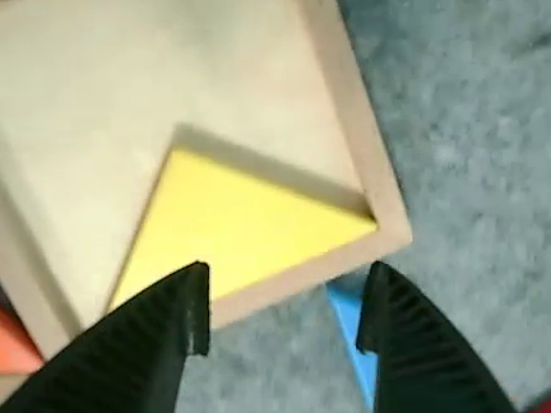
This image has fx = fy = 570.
farther of the smooth yellow triangle located at <234, 230> and the point at <188, 300> - the smooth yellow triangle located at <234, 230>
the point at <283, 371> depth (from camera) - 20.2 centimeters
camera-nearest of the point at <524, 309> and the point at <267, 216> - the point at <267, 216>
the point at <422, 49> depth (from camera) - 17.8 centimeters
the point at <290, 35> depth value - 16.6 centimeters
the point at <327, 152> distance to camera - 17.8 centimeters
